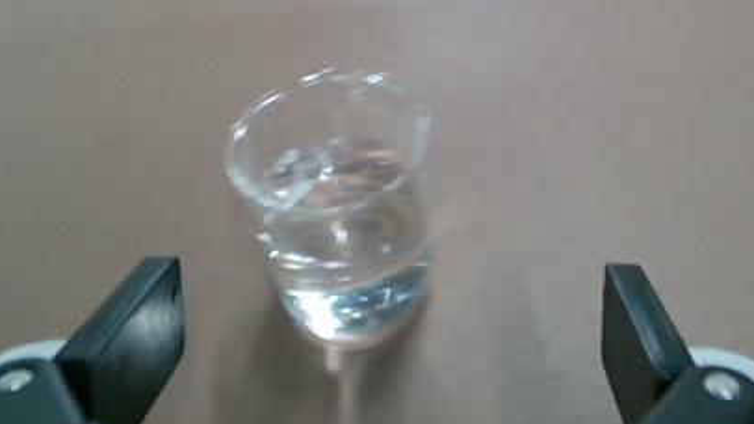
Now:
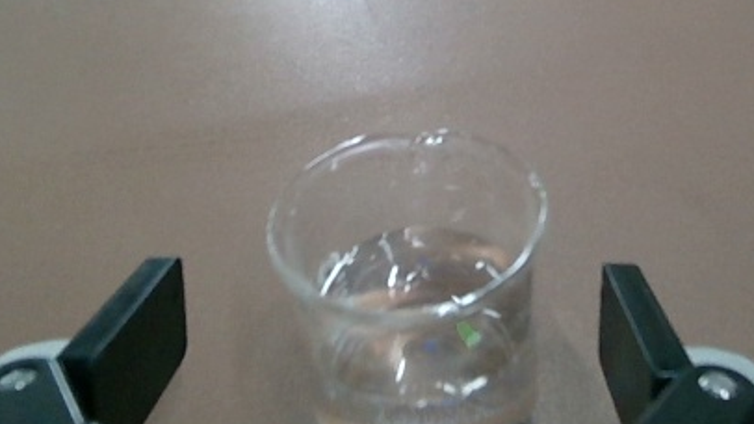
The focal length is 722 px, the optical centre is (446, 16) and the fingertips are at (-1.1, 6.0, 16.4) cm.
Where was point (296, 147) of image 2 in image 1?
[308, 43]
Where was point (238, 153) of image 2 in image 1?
[260, 43]
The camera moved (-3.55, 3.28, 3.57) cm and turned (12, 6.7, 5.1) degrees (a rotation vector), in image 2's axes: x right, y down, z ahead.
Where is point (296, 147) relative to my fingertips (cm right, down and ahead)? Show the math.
In image 1: (308, 43)
Lens distortion: small
Corrected for the turn = (308, 43) rotated by (-12, -6.7, -5.1) degrees = (222, 218)
Shift in x = 222 - 296 = -74 px
Pixels from centre = 222 - 446 = -224 px
Depth = (focal length * move right - pixels from centre * move ahead) / shift = (722 * (-3.55) - (-224) * 3.57) / (-74) = (-2563.1 - (-799.68)) / (-74) = -1763.42 / (-74) = 23.8 cm
Right of the camera = (x - centre x) * depth / focal length = (296 - 446) * 23.8 / 722 = -4.9 cm
Down from the camera = (y - centre y) * depth / focal length = (147 - 16) * 23.8 / 722 = 4.3 cm
From the fingertips = (right, down, depth) - fingertips = (-4.9, 4.3, 23.8) - (-1.1, 6.0, 16.4) = (-3.8, -1.7, 7.4) cm
If I closed now, would that point be between the fingertips? no
